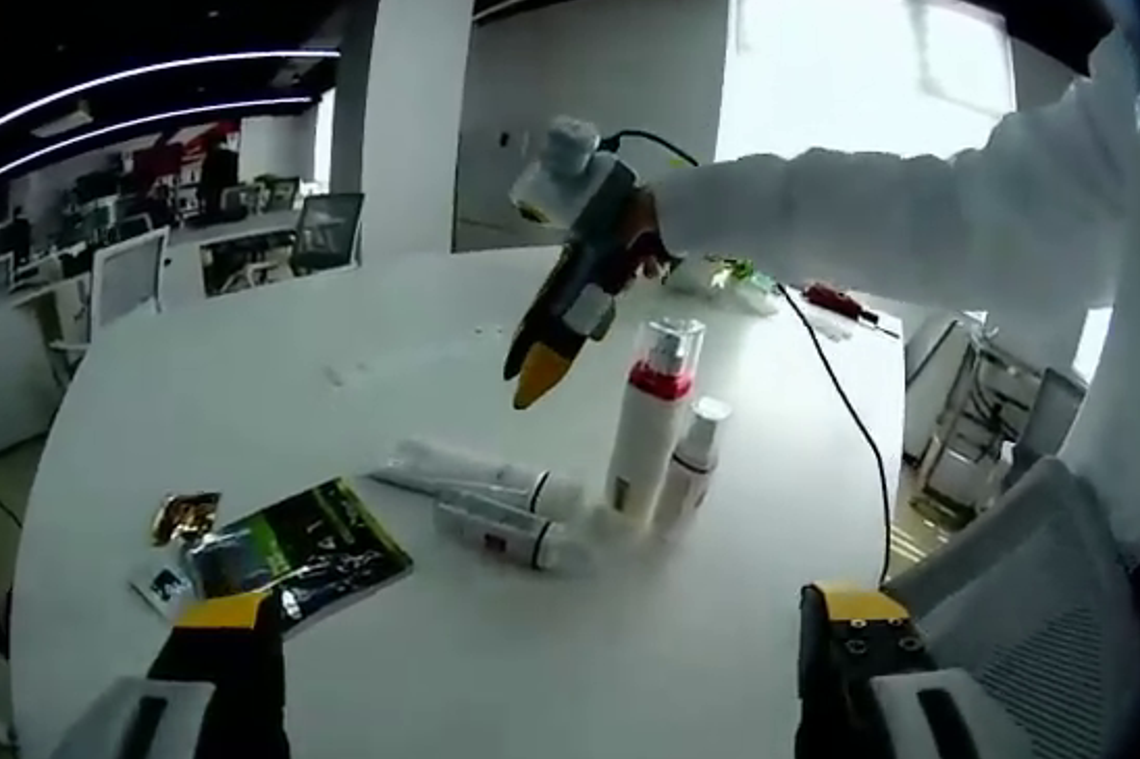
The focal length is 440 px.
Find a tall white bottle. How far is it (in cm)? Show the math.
Pixel: (658, 391)
Opposite edges: (622, 410), (679, 424)
Span in the image = sqrt((679 - 622)^2 + (424 - 410)^2) = 59 px
True span ≈ 4.0 cm
Depth = focal length * true span / span in the image = 440 * 4.0 / 59 = 29.8 cm
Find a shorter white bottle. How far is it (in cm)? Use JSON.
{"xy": [691, 466], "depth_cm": 28.1}
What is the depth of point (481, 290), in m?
0.892
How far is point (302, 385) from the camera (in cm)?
48.3
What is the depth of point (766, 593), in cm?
27.7
